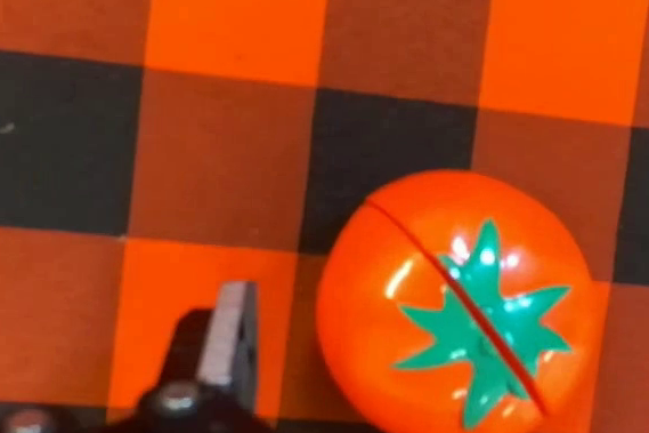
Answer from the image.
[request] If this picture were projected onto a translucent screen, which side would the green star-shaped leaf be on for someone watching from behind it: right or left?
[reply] Left.
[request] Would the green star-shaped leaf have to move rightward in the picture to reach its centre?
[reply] No.
